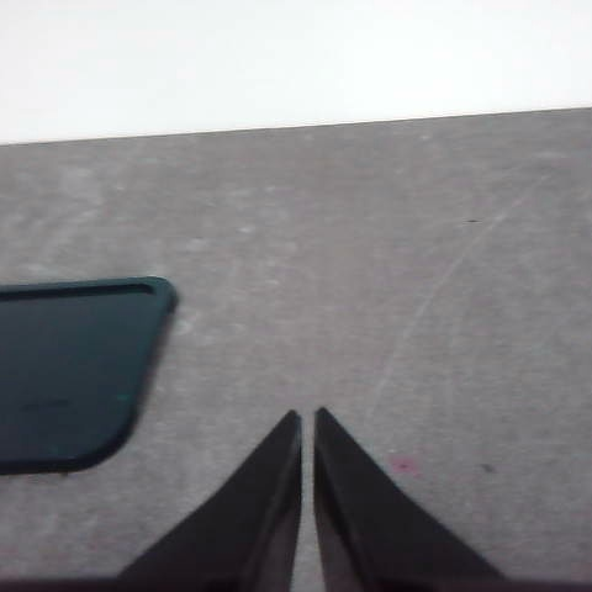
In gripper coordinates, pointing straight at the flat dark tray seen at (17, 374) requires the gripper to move down.
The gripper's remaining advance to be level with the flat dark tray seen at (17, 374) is 18.1 centimetres.
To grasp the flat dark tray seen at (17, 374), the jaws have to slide left.
